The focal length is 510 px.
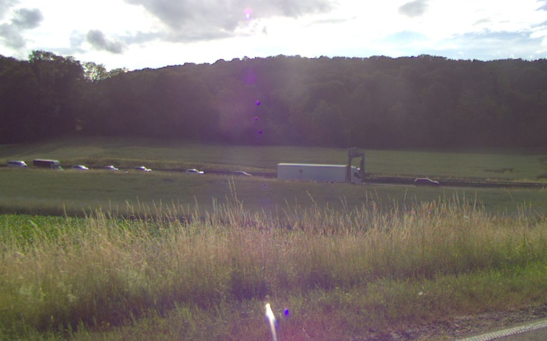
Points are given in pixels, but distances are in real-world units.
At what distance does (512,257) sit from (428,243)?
1.31m

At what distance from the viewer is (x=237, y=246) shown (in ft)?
20.0

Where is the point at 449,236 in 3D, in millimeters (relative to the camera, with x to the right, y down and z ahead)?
(2749, 984, 8008)

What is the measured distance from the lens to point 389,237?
24.5 ft

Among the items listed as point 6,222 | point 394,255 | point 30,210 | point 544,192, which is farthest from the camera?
point 544,192

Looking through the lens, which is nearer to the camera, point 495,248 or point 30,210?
point 495,248

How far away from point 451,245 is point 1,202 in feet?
109

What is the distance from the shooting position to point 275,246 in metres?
6.90

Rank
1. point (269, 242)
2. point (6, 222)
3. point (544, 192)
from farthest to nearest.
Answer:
point (544, 192) > point (6, 222) > point (269, 242)

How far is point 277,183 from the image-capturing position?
7824cm

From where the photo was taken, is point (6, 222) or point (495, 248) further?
point (6, 222)

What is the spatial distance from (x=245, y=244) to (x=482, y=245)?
4078mm

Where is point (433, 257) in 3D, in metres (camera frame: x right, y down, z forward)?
(2.28, 1.19, 7.30)

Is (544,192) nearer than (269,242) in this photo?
No

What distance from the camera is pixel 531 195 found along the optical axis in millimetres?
64315

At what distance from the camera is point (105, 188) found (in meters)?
67.7

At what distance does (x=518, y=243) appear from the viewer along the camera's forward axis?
8565 millimetres

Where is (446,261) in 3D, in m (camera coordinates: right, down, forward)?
(2.53, 1.28, 7.51)

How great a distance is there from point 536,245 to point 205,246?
5733 millimetres

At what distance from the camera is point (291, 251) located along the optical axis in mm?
7158

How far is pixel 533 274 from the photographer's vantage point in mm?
6528

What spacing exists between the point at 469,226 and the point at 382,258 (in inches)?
75.5

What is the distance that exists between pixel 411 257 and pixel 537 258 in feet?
6.70
